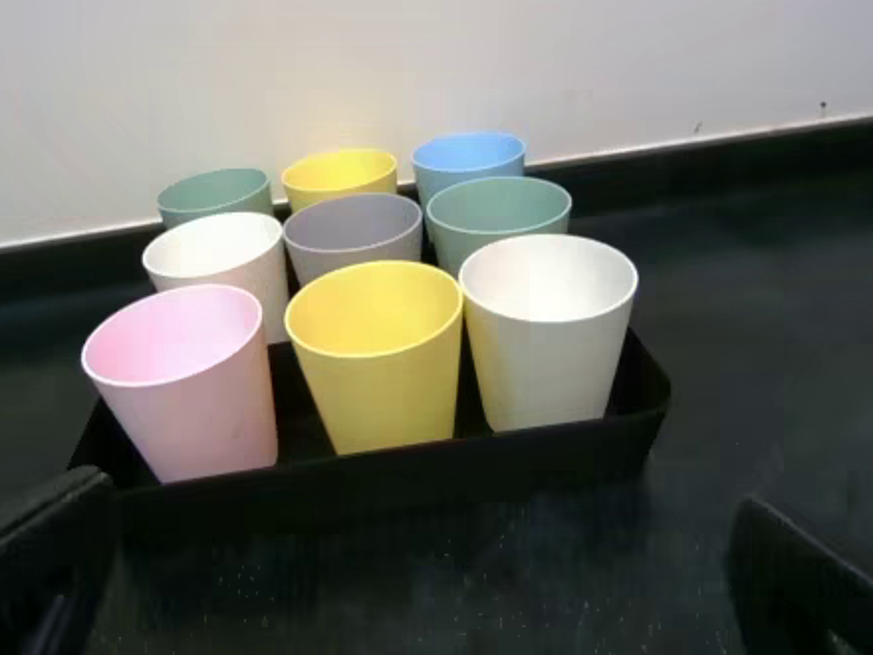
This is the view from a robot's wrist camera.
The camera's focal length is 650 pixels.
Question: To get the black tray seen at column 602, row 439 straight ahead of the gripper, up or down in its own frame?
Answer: down

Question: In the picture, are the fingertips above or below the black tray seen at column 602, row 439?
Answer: below

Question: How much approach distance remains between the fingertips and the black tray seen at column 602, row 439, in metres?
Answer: about 0.146 m

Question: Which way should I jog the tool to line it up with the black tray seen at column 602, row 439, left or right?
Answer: right

